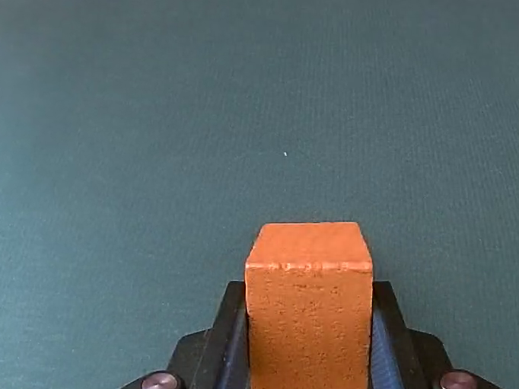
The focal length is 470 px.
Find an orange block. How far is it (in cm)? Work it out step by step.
Location: (309, 275)
Opposite edges: (249, 319), (370, 316)
Size in the image = √((370 - 249)² + (319 - 316)²) = 121 px
Physical size ≈ 2.8 cm
Distance from the camera = focal length · physical size / size in the image = 470 · 2.8 / 121 = 10.9 cm
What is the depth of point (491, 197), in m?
0.17
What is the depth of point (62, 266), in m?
0.14
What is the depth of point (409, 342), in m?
0.09
